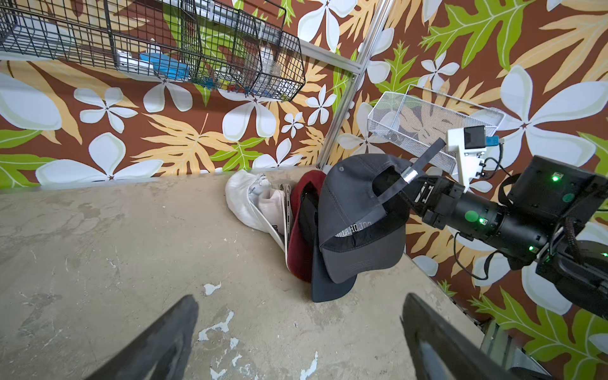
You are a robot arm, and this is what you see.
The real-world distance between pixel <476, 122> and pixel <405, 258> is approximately 0.395 m.
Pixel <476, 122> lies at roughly 0.541 m from the camera.
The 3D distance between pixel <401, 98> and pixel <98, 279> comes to 0.835 m.
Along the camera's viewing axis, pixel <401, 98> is 0.679 m out.
